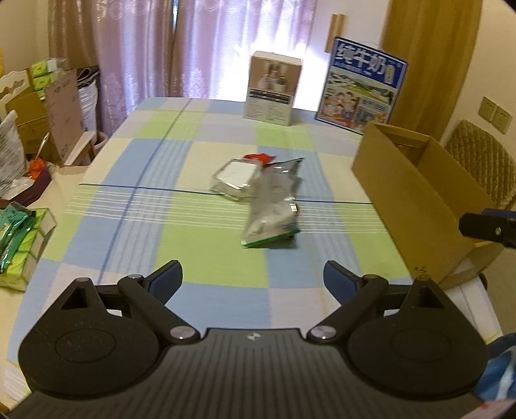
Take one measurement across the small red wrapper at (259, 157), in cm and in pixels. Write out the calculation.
Physical span ≈ 5.2 cm
Endpoints: (245, 154), (271, 161)
Apparent span = √((271 − 245)² + (161 − 154)²) = 27 px
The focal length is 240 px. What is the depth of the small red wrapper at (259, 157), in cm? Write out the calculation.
Distance = focal length × physical span ÷ apparent span = 240 × 5.2 ÷ 27 = 46.2 cm
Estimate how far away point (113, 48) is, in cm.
109.1
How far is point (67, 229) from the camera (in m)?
0.30
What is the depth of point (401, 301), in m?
0.08
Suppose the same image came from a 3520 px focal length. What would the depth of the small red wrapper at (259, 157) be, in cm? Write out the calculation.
Distance = focal length × physical span ÷ apparent span = 3520 × 5.2 ÷ 27 = 677.9 cm
